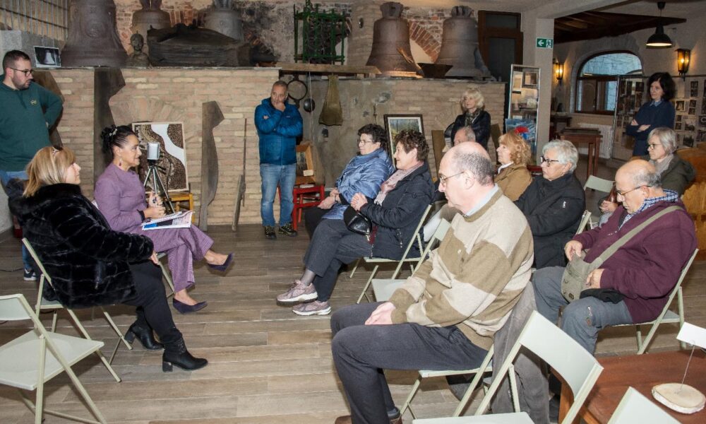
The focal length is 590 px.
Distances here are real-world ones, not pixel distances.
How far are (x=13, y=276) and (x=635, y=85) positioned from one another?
454 inches

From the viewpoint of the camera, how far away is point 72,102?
6.46 m

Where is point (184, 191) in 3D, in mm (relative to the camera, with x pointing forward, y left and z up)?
(6613, 1892, 234)

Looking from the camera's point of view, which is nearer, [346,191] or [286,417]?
[286,417]

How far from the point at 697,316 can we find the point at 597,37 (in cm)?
1155

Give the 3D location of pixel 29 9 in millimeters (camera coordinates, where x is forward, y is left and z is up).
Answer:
(7070, 3888, 2430)

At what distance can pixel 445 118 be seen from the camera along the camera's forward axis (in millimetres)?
8289

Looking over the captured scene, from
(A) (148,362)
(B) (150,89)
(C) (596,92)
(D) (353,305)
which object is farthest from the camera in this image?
(C) (596,92)

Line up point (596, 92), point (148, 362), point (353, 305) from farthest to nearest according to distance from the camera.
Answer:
1. point (596, 92)
2. point (148, 362)
3. point (353, 305)

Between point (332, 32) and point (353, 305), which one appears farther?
point (332, 32)

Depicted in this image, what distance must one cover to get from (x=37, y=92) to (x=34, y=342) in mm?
3234

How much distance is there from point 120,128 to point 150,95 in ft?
9.76

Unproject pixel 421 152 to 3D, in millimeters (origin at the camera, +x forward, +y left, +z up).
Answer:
(3867, -448, 392)

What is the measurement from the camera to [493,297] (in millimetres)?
2234

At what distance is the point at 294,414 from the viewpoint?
297 cm

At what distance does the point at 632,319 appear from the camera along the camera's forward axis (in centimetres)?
292

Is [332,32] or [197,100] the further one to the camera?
[332,32]

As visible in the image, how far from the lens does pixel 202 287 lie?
4.80 meters

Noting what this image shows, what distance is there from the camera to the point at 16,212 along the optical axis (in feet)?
9.73

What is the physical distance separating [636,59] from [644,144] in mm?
11101

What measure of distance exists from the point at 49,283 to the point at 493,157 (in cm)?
682

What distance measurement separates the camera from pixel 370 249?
3.97m

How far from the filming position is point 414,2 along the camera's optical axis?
1038cm
